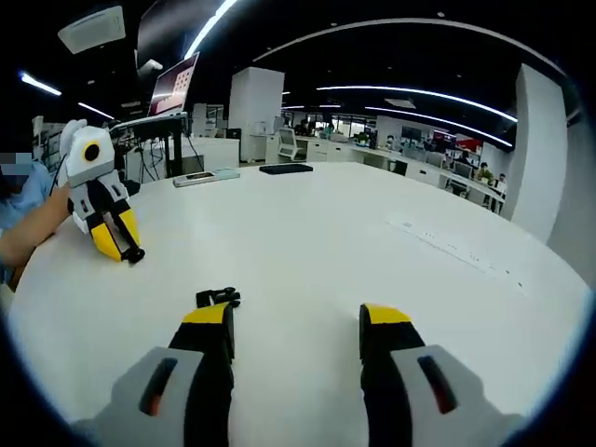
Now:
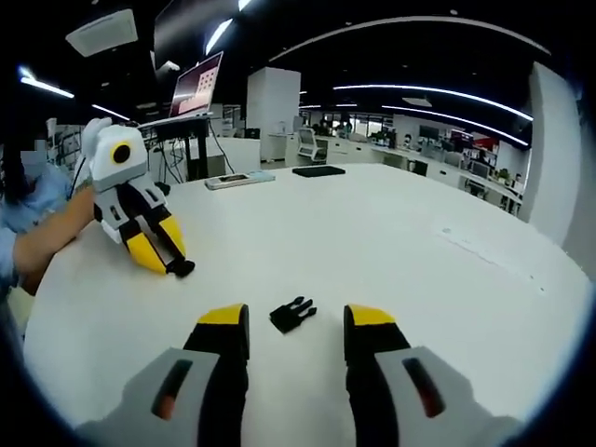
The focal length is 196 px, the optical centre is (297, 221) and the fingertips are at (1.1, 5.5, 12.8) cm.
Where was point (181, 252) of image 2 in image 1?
[135, 242]
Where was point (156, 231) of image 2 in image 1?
[118, 223]
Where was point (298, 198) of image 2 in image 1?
[262, 196]
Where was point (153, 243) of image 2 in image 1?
[112, 233]
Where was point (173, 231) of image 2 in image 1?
[130, 222]
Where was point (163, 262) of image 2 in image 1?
[119, 250]
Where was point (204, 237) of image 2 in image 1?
[168, 232]
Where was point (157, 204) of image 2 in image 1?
[119, 198]
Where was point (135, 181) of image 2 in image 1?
[103, 177]
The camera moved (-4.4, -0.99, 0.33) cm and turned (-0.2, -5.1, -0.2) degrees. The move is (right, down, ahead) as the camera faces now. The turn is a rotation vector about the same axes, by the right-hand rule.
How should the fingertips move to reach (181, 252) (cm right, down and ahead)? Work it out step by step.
Match in image 1: (135, 242)
Lens distortion: too large to triangulate
Depth ≈ 16.5 cm
Right of the camera ≈ -11.3 cm
Down from the camera ≈ 3.1 cm
Offset = (right, down, depth) - fingertips = (-11.3, 3.1, 16.5) - (1.1, 5.5, 12.8) = (-12.4, -2.4, 3.7) cm
Between the fingers? no
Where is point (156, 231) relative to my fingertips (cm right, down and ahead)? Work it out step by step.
Match in image 1: (118, 223)
Lens distortion: too large to triangulate
Depth ≈ 16.4 cm
Right of the camera ≈ -14.4 cm
Down from the camera ≈ 1.0 cm
Offset = (right, down, depth) - fingertips = (-14.4, 1.0, 16.4) - (1.1, 5.5, 12.8) = (-15.5, -4.5, 3.6) cm
Between the fingers? no
